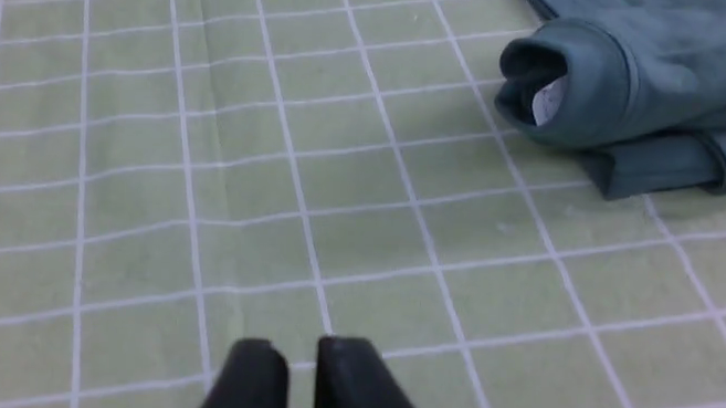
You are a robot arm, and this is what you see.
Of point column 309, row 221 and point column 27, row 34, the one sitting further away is point column 27, row 34.
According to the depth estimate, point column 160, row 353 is 14 in from the camera.
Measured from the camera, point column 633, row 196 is 17 in away.
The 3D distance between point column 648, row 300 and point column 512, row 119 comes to 3 in.
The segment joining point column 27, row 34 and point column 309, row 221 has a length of 8 in.
